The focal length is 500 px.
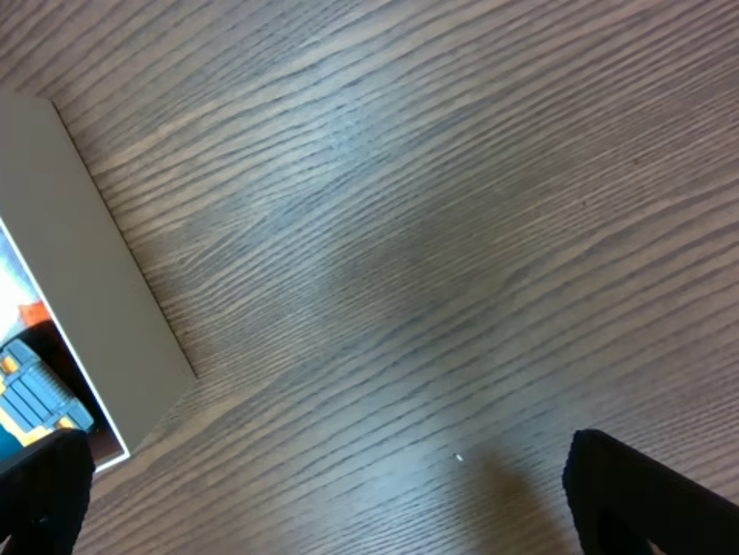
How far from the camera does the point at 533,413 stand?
0.30 m

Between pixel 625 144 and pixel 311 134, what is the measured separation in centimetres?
16.9

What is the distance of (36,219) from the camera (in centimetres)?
21.7

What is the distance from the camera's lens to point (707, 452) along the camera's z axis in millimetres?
308

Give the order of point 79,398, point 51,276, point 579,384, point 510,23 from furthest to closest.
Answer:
point 579,384 → point 510,23 → point 79,398 → point 51,276

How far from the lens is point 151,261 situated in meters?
0.29

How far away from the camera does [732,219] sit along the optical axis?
0.934ft

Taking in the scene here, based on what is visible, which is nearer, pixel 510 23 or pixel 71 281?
pixel 71 281

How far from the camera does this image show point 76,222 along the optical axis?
248mm

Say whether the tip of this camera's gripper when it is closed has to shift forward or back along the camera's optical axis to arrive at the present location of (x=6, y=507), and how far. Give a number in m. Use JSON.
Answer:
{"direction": "back", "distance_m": 0.026}

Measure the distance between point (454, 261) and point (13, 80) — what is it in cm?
28.2

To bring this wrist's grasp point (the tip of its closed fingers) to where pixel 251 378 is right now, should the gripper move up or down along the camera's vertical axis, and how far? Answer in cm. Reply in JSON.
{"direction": "down", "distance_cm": 2.8}

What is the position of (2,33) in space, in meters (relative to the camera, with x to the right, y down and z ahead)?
(-0.216, -0.144, 0.270)

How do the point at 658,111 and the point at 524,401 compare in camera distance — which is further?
the point at 524,401

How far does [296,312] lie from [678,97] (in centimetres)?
23.5

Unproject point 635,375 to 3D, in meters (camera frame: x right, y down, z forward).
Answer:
(0.151, 0.056, 0.300)

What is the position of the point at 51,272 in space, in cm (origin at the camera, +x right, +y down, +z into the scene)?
(-14.4, -0.2, 21.2)

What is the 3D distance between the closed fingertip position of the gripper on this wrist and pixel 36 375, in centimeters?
19.6

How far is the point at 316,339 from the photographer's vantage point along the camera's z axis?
0.985ft

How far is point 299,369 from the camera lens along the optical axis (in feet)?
1.00

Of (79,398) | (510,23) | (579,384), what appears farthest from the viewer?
(579,384)

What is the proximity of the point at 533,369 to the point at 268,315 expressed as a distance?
159mm

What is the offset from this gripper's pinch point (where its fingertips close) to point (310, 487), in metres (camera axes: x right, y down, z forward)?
(-0.029, 0.100, 0.223)

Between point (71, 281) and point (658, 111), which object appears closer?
point (71, 281)

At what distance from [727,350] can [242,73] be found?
12.28 inches

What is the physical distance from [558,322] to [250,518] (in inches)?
9.03

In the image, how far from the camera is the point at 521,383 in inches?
11.90
